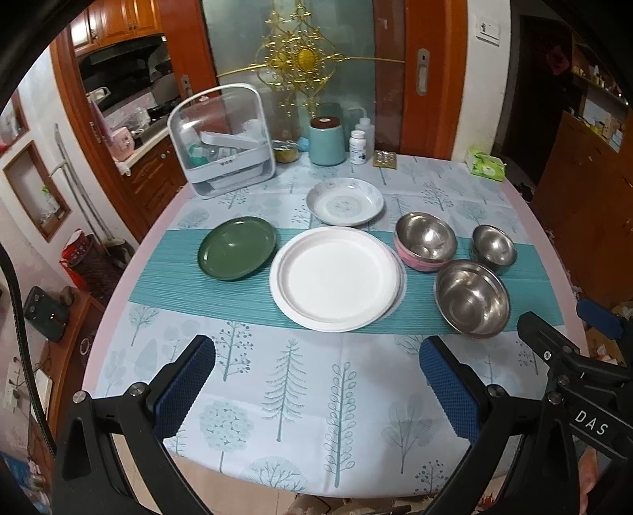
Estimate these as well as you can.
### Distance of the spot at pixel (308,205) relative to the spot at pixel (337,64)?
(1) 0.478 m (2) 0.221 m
(1) 0.478 m

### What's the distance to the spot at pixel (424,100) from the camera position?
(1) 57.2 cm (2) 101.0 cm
(1) 57.2 cm

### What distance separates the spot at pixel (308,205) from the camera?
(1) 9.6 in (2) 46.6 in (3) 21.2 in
(3) 21.2 in

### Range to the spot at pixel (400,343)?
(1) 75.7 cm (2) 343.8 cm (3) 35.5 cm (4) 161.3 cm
(3) 35.5 cm

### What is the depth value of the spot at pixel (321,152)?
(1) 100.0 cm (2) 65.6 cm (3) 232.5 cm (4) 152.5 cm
(2) 65.6 cm

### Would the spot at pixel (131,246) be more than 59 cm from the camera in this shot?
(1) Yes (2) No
(1) Yes

